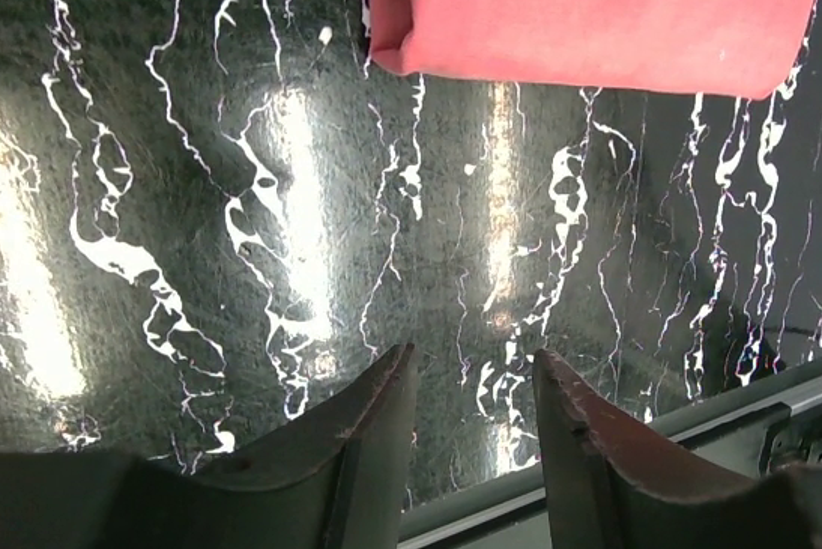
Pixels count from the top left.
Which way is the pink cloth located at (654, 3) from the gripper, left or right? Answer in a sentence.
Answer: With respect to the fingers, the pink cloth is located on the right.
How much farther forward along the gripper's axis is the pink cloth than the fingertips? A rough figure will do. Answer in a sentence.
Answer: The gripper's remaining advance to be level with the pink cloth is 192 millimetres.
